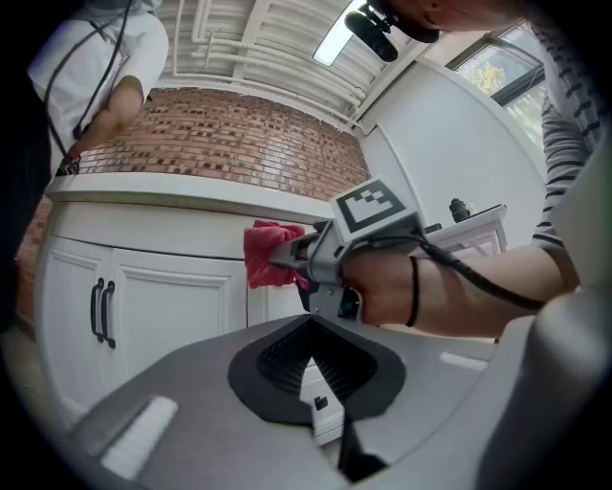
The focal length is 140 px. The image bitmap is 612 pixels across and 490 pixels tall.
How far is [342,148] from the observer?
139.1 centimetres

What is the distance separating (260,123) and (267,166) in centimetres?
52.8

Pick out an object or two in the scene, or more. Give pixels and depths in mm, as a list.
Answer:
- cloth (256, 259): 207 mm

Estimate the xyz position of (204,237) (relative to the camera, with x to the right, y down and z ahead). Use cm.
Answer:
(-19.3, -1.2, 23.7)

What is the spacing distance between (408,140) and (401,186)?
0.50 m

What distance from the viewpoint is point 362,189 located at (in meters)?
0.14

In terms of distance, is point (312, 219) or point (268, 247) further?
point (312, 219)

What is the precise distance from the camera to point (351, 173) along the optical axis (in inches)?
51.40

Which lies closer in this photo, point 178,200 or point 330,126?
point 178,200

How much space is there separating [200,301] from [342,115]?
87.31 inches

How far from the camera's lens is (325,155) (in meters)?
1.23

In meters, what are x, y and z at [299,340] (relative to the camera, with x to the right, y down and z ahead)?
(-0.005, 0.065, 0.087)

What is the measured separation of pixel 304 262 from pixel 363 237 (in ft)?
0.24

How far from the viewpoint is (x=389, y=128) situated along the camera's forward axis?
4.021ft

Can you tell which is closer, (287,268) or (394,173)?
(287,268)

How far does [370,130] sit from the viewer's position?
1445 millimetres

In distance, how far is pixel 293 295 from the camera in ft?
0.93

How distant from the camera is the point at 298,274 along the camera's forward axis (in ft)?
0.67
